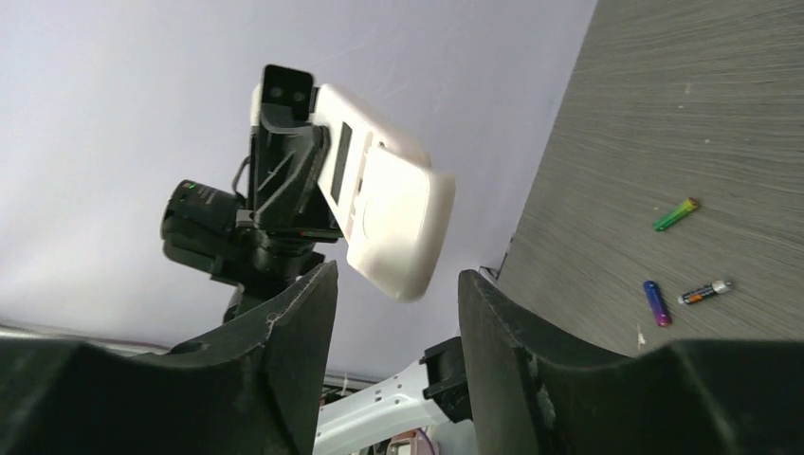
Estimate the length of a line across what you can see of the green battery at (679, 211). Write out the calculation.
True span ≈ 4.3 cm
Opposite edges: (655, 229), (696, 200)
Span in the image = sqrt((696 - 655)^2 + (229 - 200)^2) = 50 px
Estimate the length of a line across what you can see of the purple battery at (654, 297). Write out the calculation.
True span ≈ 4.3 cm
Opposite edges: (648, 281), (666, 326)
Span in the image = sqrt((666 - 648)^2 + (326 - 281)^2) = 48 px
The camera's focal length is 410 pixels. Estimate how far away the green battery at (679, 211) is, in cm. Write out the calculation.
Distance from the camera = focal length * true span / span in the image = 410 * 4.3 / 50 = 35.3 cm
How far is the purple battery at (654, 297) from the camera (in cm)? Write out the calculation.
Distance from the camera = focal length * true span / span in the image = 410 * 4.3 / 48 = 36.7 cm
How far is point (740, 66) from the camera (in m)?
0.345
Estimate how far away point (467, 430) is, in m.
0.690
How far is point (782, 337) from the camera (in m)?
0.271
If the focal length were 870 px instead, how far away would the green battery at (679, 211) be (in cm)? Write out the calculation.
Distance from the camera = focal length * true span / span in the image = 870 * 4.3 / 50 = 74.8 cm
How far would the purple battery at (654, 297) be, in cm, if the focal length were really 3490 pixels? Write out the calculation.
Distance from the camera = focal length * true span / span in the image = 3490 * 4.3 / 48 = 312.6 cm
